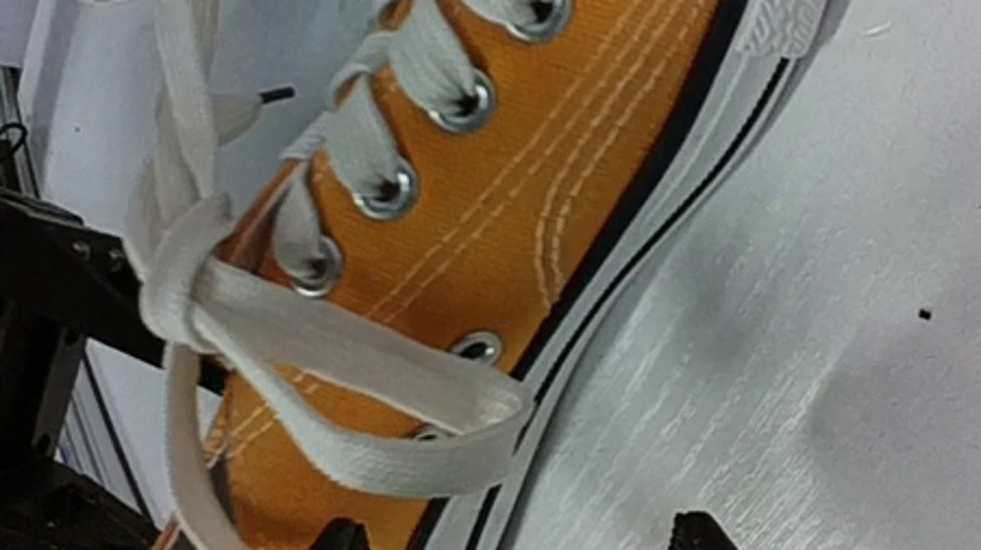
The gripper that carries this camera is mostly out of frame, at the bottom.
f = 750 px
- how far sideways is the knot from the tool tip
Give it in centimeters. Return JSON. Positive means right.
- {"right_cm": -5.3}
- How far apart are the fingertips and the orange canvas shoe seen at (603, 3) (centimeters)? Return JSON.
- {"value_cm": 7.4}
- What's the along-axis gap between the gripper tips and the knot (centimeters)? Return JSON.
- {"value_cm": 3.2}
- Using the camera on the wrist, should the hand be nudged up or down to point right at the knot? Return JSON.
- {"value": "up"}
